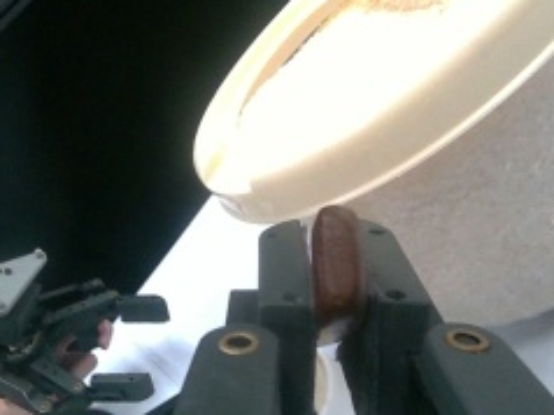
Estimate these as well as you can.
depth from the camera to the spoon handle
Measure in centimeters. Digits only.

8.6

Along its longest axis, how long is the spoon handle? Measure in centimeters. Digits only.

2.4

